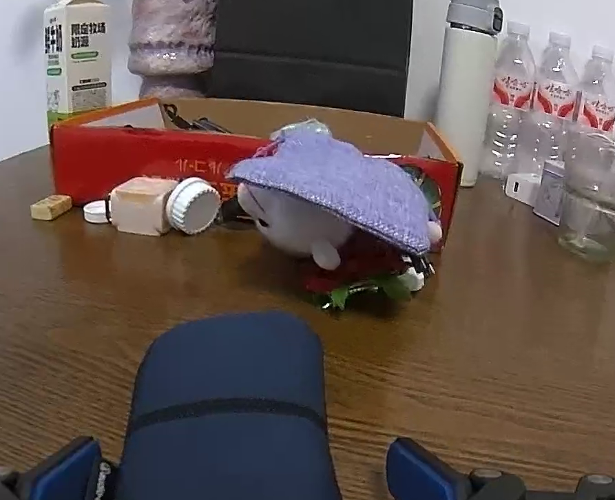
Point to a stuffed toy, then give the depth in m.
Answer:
(299,233), 0.259 m

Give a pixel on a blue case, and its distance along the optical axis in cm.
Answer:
[227, 432], 13.6 cm

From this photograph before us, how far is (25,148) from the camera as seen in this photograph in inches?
34.89

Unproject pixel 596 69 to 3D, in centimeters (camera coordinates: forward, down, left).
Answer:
(60.0, -26.2, -40.4)

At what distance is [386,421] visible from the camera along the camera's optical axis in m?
0.20

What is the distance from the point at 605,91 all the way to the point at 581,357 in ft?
1.65

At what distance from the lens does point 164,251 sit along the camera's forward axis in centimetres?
33.4

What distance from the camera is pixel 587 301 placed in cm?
34.0

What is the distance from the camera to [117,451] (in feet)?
0.55

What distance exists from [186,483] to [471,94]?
54.4cm

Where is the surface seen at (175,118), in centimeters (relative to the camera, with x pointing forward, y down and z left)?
(49.9, -13.7, 13.1)

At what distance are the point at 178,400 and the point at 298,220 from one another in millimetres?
127

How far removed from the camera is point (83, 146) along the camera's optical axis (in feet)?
1.23

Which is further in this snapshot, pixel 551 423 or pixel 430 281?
pixel 430 281

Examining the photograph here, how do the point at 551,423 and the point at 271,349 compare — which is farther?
the point at 551,423

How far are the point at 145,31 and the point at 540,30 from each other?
543mm

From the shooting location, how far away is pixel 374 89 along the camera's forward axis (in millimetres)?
608

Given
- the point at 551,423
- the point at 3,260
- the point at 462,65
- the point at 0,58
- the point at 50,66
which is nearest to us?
the point at 551,423

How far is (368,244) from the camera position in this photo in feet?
0.87
